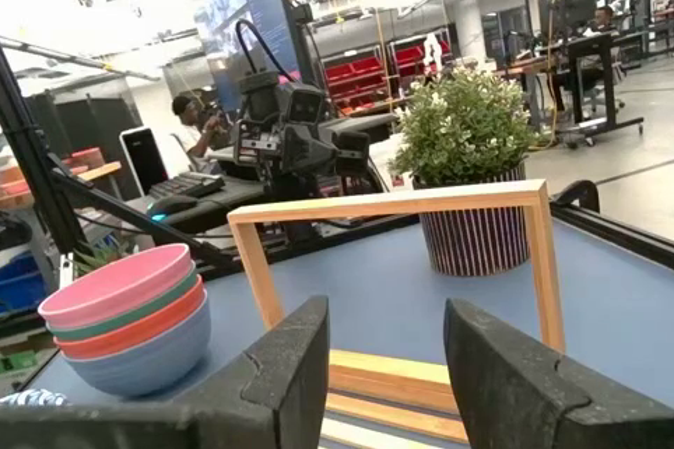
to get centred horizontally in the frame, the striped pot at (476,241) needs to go left.
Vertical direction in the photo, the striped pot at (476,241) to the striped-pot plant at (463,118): up.
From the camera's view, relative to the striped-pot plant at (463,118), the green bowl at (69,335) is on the left.
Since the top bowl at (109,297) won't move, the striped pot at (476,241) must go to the left in the image to meet it.
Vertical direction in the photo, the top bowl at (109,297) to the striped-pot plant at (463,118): up.
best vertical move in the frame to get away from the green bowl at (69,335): up
